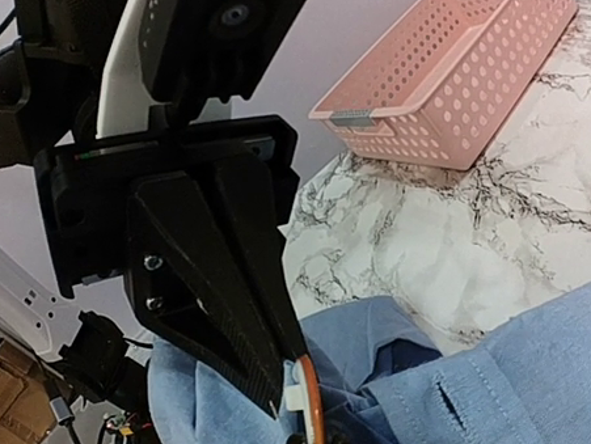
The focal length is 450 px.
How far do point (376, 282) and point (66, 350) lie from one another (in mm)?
335

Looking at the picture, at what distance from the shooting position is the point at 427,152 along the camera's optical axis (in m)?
0.387

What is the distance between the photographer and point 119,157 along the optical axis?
13.4cm

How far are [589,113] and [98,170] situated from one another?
35.0 cm

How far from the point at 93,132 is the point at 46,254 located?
519 mm

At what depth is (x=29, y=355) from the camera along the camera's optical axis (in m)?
0.734

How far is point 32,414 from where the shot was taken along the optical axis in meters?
0.739

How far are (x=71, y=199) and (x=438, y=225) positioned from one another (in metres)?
0.294

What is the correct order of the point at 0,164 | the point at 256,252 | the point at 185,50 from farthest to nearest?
the point at 0,164 → the point at 256,252 → the point at 185,50

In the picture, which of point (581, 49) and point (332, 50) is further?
point (332, 50)

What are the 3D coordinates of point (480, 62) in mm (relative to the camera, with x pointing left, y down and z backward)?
(-158, -138, -345)

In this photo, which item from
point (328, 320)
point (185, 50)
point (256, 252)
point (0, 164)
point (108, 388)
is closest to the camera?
point (185, 50)

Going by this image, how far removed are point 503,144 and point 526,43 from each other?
0.111m

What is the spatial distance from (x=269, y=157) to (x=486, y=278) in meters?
0.184

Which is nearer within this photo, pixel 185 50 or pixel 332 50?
pixel 185 50

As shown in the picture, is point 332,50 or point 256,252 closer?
point 256,252

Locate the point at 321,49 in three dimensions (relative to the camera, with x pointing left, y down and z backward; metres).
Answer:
(-0.034, -0.233, -0.573)

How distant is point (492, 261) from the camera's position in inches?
11.31

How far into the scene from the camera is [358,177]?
0.507 meters

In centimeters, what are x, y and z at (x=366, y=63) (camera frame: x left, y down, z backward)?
(-8.6, -19.4, -52.0)

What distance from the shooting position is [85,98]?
203mm

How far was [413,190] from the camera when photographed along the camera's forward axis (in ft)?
1.353

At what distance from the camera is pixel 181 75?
4.44 inches
